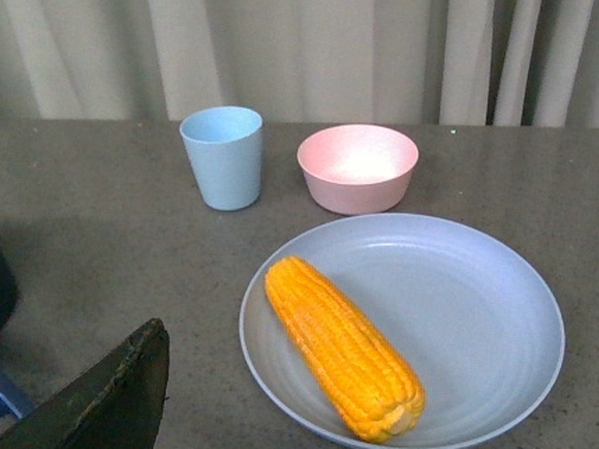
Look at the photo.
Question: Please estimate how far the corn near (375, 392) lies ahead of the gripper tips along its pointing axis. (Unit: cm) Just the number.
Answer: 14.4

